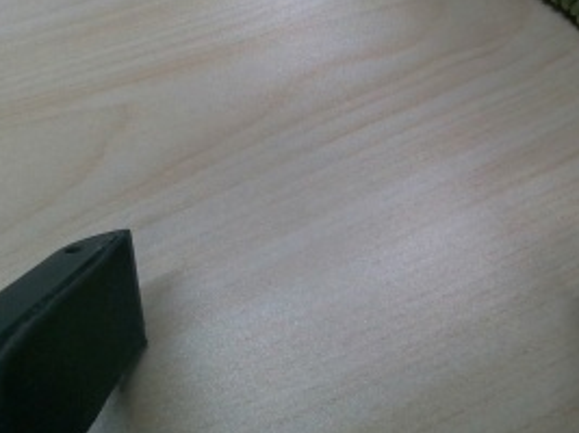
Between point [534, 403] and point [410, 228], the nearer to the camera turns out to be point [534, 403].
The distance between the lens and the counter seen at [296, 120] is 16.6 centimeters.
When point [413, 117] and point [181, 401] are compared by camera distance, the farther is point [413, 117].
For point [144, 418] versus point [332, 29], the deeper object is point [332, 29].
